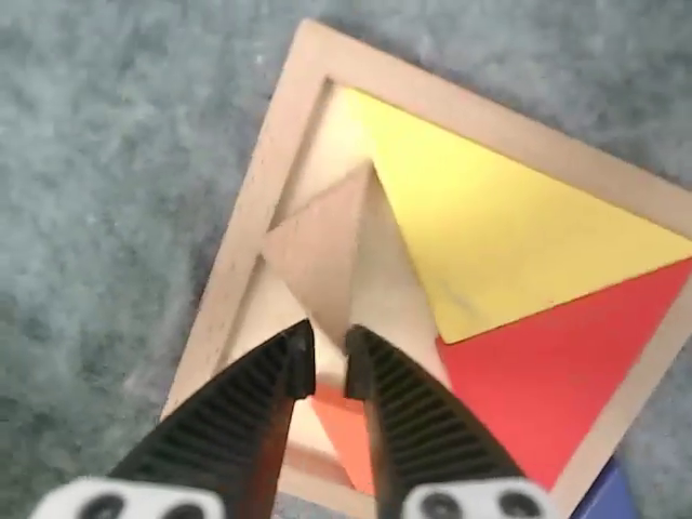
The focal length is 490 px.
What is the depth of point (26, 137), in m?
0.13
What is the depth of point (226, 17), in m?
0.12
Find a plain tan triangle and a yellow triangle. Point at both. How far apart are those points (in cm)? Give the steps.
Plain tan triangle: at (310, 249), depth ≈ 12.2 cm
Yellow triangle: at (508, 242), depth ≈ 12.2 cm
Gap across the image ≈ 4.9 cm
Depth gap = 12.2 − 12.2 = 0.0 cm
Straight-line distance = √(gap across the image² + depth gap²) = √(4.9² + 0.0²) = 4.9 cm
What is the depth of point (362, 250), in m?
0.13
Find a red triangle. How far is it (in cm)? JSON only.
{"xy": [536, 377], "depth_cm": 13.0}
